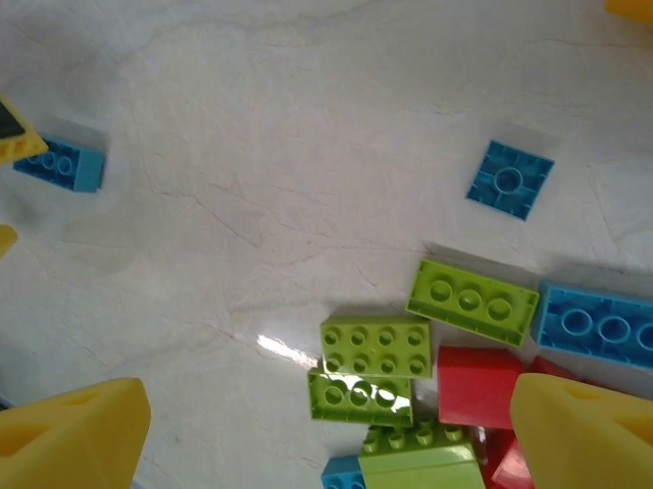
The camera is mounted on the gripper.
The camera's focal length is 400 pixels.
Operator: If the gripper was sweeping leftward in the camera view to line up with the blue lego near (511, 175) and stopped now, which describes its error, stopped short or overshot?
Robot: overshot
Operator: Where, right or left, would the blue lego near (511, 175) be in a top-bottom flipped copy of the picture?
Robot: right
